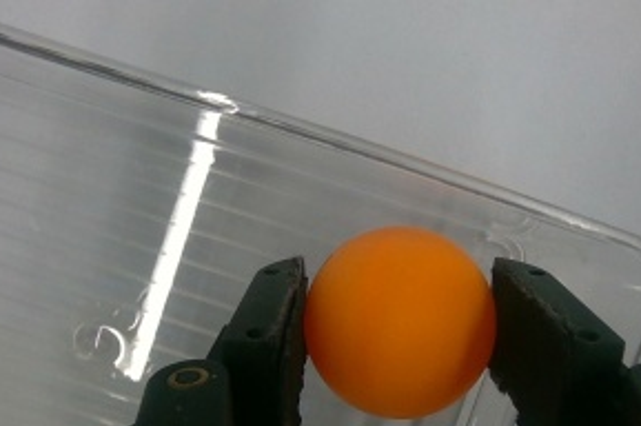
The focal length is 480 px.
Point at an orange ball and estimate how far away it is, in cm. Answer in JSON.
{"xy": [400, 302], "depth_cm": 7.5}
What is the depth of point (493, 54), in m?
0.153
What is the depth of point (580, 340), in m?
0.067
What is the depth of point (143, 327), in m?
0.167
